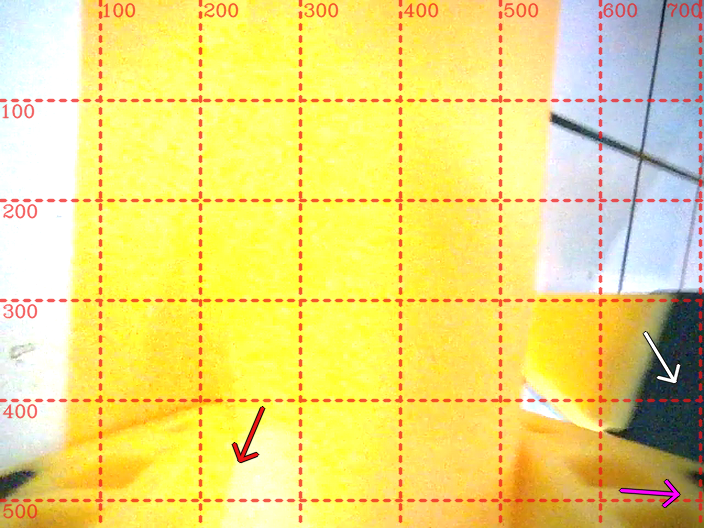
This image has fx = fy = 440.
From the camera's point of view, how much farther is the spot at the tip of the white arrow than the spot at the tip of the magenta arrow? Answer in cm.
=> 3.4 cm.
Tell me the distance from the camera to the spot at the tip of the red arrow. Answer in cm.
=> 8.9 cm.
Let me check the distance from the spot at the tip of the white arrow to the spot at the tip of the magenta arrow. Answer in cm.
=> 4.2 cm.
